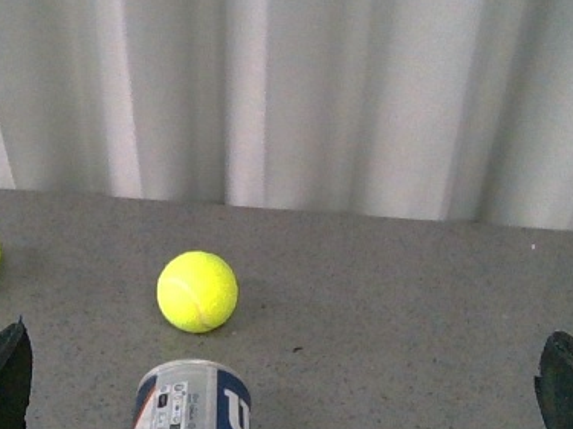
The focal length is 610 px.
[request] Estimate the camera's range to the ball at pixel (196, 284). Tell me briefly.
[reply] The camera is separated from the ball at pixel (196, 284) by 50 centimeters.
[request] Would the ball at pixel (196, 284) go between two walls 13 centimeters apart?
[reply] yes
